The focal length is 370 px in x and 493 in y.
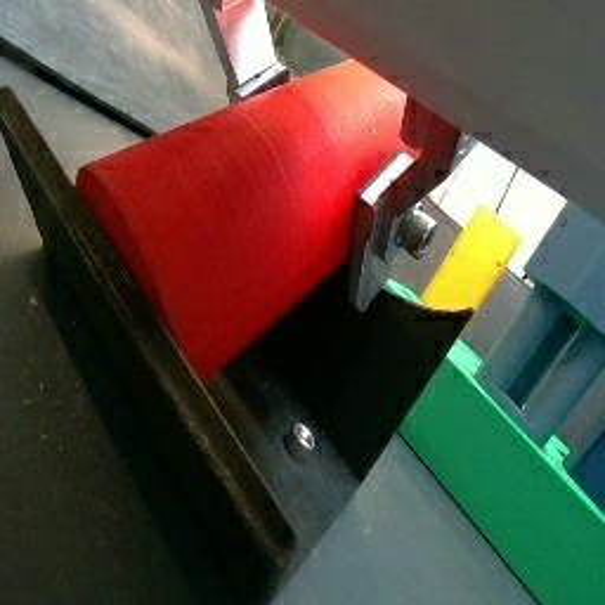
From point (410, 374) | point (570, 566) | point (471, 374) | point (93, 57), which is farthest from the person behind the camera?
point (93, 57)

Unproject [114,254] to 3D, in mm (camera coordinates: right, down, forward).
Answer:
(-41, -8, 82)

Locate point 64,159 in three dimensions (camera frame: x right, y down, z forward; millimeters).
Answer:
(-122, -57, 193)

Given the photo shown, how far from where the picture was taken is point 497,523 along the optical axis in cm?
21.4

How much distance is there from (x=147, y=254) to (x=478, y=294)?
370mm

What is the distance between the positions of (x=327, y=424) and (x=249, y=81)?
107 mm

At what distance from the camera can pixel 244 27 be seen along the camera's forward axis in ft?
0.42

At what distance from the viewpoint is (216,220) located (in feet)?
0.29

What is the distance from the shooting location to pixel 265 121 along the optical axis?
0.336ft

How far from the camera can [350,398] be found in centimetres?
15.3

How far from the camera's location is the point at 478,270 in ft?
1.24

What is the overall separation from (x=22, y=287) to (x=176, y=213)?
0.07 meters

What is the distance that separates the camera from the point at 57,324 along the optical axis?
0.368 feet

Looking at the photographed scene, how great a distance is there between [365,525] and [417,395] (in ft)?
0.15

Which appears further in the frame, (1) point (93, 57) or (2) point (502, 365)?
(1) point (93, 57)

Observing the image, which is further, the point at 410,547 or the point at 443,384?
the point at 443,384

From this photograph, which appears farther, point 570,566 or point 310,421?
point 570,566

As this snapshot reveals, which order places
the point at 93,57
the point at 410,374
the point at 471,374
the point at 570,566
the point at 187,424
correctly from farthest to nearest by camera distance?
the point at 93,57, the point at 471,374, the point at 570,566, the point at 410,374, the point at 187,424

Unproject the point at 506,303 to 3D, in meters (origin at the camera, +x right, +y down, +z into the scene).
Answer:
(0.296, 0.001, 0.514)

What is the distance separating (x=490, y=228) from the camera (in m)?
0.38

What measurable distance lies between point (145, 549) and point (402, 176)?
9.8 cm

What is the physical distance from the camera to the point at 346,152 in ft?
0.36

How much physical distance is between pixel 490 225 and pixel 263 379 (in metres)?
0.32
